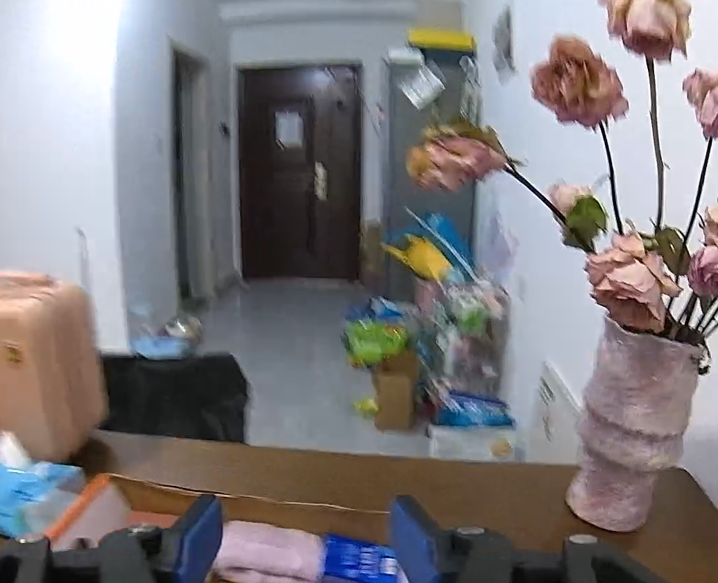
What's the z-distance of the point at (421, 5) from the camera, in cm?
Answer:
around 326.6 centimetres
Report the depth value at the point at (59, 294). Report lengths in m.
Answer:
around 0.583 metres
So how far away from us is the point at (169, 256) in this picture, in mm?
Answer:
around 3412 millimetres
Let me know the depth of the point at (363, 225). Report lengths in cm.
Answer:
around 479.0 centimetres
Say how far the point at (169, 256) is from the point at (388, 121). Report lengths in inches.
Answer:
around 67.8 inches
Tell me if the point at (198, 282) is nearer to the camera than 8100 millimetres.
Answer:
yes
